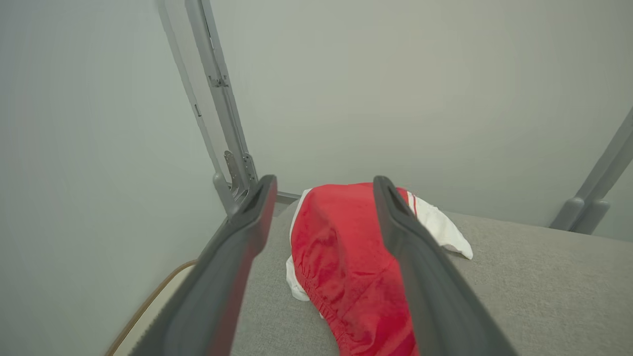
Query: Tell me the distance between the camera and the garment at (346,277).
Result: 21.6 cm
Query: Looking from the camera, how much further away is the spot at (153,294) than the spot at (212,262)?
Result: 42.1 cm
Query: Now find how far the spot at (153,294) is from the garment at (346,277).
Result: 49.0 cm
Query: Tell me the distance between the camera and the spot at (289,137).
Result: 69.5 cm
